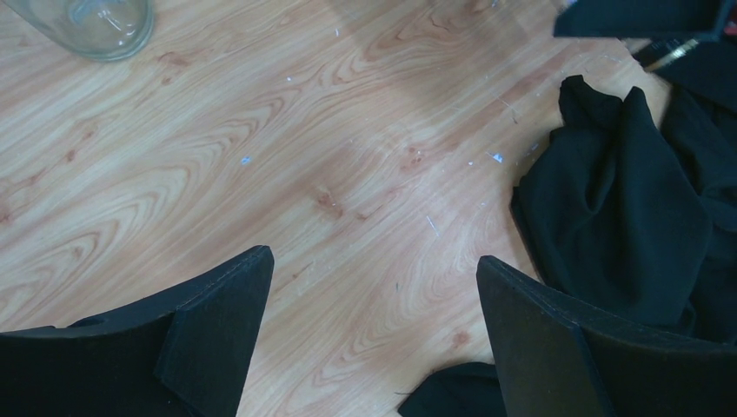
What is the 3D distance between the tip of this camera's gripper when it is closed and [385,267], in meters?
0.187

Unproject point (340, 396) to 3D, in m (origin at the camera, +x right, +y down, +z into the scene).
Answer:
(-0.030, 0.156, 0.317)

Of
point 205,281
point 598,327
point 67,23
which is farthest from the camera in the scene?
point 67,23

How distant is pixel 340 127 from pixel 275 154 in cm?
6.3

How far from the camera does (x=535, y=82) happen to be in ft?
1.233

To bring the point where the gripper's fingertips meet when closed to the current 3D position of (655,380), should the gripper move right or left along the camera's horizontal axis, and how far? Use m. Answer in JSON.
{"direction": "right", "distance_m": 0.042}

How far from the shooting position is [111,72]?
0.310m

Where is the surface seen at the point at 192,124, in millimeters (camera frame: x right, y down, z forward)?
(-156, -75, 318)

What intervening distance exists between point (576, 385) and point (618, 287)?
29.5cm

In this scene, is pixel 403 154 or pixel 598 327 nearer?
pixel 598 327

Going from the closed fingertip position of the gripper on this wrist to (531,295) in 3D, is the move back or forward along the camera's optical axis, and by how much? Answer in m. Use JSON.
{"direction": "back", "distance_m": 0.050}

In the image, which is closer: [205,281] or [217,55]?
[205,281]

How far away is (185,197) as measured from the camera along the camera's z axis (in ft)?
1.021

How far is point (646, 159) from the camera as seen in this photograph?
1.091ft

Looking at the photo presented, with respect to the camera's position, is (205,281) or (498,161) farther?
(498,161)

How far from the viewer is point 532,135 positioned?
370mm

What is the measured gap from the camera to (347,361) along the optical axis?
0.320 meters

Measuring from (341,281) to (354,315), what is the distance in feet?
0.104

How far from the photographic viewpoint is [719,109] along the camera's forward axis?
1.219 ft

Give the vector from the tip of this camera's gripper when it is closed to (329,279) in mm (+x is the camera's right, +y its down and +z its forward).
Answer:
(-38, 39, 175)

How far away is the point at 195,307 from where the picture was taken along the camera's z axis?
89mm

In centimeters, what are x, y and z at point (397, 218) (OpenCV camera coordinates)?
(2.0, 0.5, 33.9)

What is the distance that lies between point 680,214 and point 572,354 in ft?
1.062

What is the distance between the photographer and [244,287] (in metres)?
0.122

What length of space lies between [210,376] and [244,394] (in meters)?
0.240

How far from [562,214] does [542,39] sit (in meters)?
0.188

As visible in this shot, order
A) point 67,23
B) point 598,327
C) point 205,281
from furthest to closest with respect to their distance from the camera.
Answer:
point 67,23
point 205,281
point 598,327
